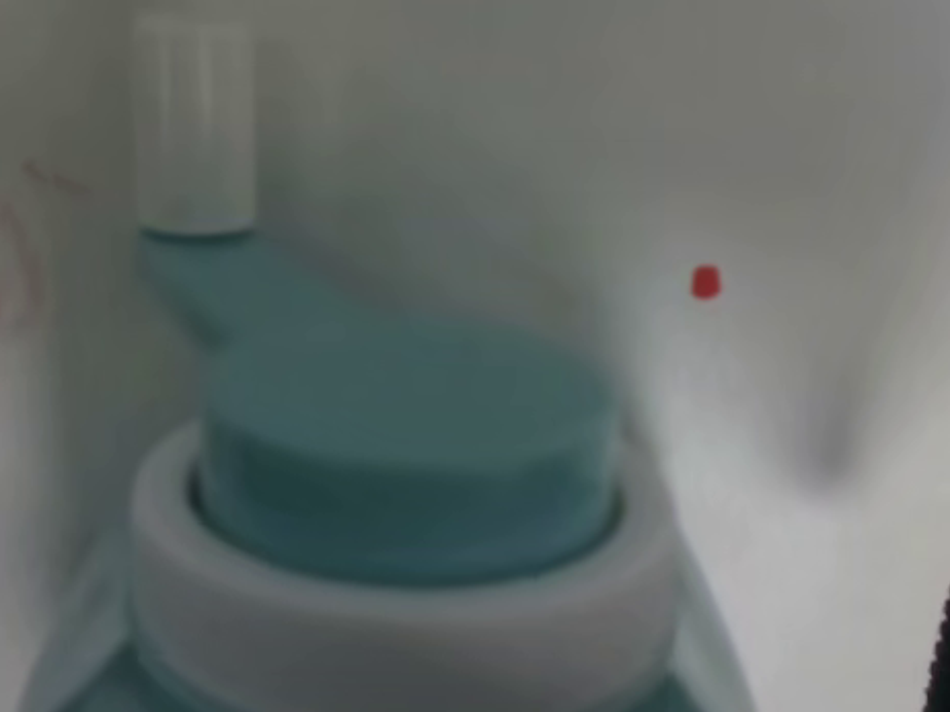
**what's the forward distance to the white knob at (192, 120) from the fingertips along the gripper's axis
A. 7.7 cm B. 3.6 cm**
B.

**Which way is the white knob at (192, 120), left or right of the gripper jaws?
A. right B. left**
B.

